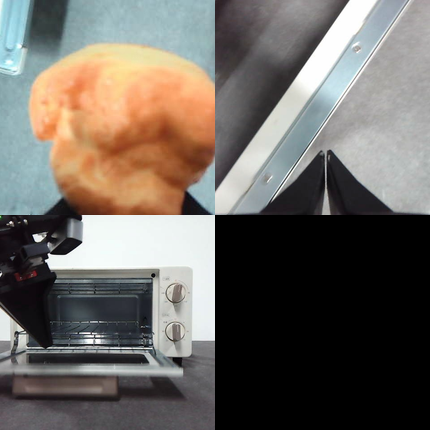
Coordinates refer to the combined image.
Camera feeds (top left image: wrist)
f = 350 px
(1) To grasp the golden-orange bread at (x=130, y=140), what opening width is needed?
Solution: 4.6 cm.
